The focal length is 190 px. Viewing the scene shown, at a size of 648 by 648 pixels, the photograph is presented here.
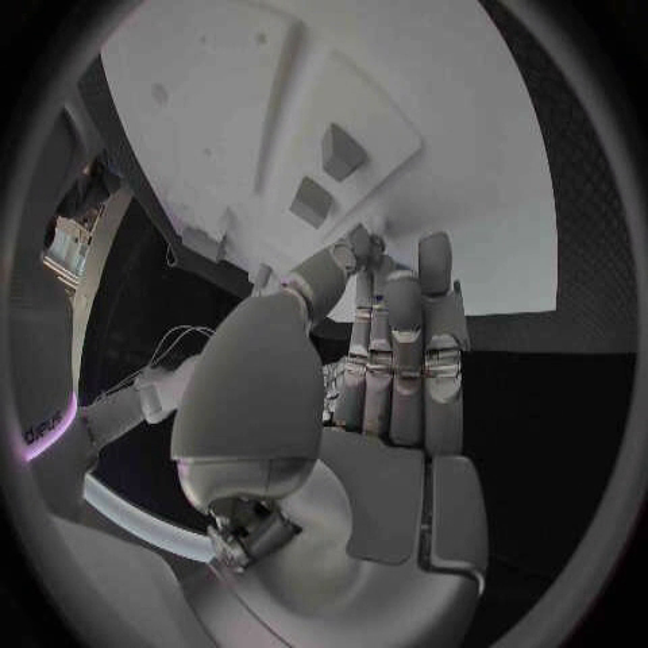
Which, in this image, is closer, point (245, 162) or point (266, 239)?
point (245, 162)

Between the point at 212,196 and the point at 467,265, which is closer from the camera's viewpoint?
the point at 467,265

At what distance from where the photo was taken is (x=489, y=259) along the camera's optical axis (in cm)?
9.7

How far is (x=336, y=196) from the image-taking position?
10.2 cm

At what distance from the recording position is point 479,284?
4.85 inches

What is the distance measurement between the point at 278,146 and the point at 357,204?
0.06 m

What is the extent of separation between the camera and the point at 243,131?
0.08 meters

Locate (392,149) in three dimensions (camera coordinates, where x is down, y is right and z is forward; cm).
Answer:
(-6.2, 2.9, 6.5)

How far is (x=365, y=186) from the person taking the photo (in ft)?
0.29

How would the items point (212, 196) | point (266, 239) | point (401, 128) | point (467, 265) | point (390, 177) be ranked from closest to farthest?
1. point (401, 128)
2. point (390, 177)
3. point (467, 265)
4. point (212, 196)
5. point (266, 239)

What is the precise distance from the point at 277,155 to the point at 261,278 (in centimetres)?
14.7

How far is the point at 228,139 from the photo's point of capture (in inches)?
3.23

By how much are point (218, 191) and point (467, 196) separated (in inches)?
7.53

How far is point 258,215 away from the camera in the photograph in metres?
0.16

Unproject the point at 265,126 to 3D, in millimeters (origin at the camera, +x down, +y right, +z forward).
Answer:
(-83, -32, 72)

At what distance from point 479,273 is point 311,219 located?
13.2 centimetres

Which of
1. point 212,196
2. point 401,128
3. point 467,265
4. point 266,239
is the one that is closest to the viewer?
point 401,128

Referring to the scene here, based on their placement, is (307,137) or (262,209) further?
(262,209)

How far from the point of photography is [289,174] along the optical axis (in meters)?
0.10

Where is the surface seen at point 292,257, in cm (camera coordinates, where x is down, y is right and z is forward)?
(-6.2, -4.0, 20.4)

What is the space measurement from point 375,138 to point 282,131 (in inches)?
2.09

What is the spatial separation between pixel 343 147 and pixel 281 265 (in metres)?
0.18

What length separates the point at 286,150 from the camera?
0.08 meters
